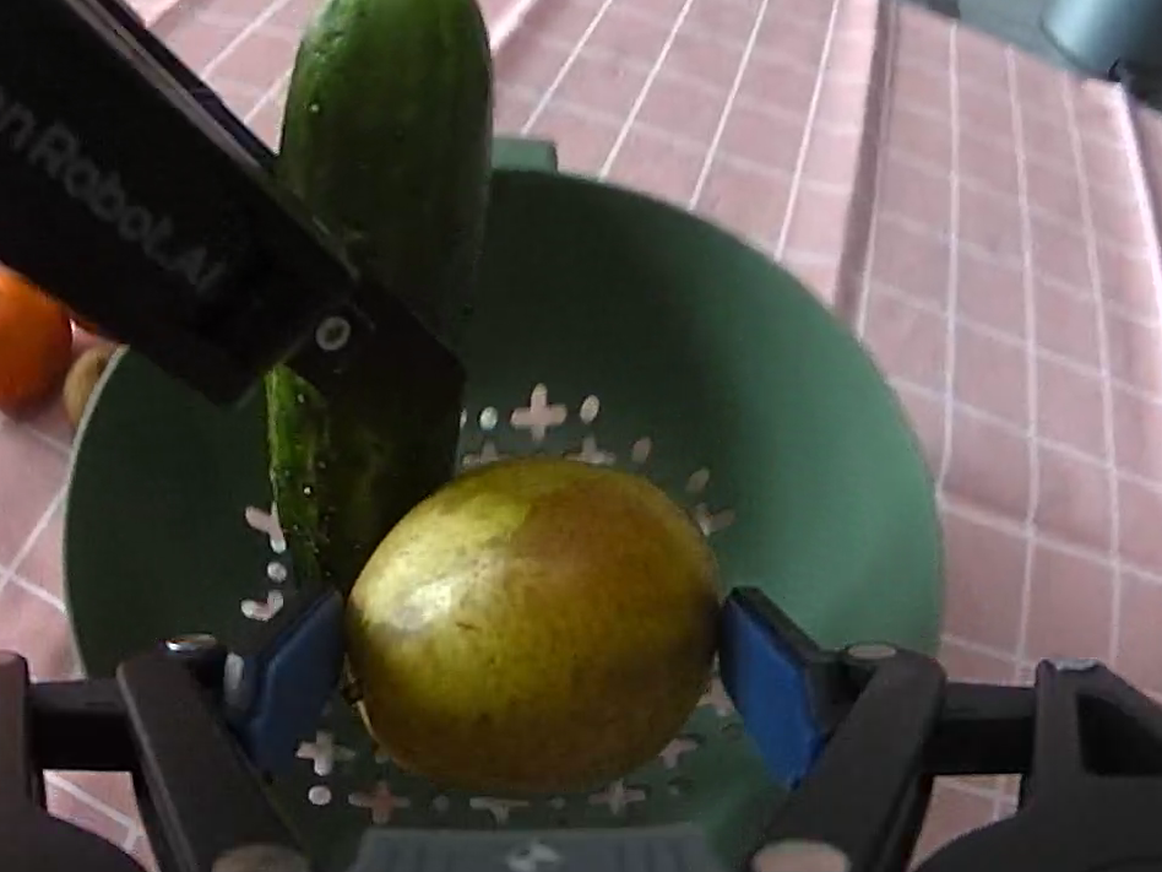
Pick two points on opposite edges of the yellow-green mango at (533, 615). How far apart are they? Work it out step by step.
Physical span ≈ 5.0 cm
Edge pixels: (533, 455), (533, 795)
Apparent span = 795 - 455 = 340 px
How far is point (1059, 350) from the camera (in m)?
0.339
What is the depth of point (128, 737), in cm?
8.1
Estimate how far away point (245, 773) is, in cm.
6.9
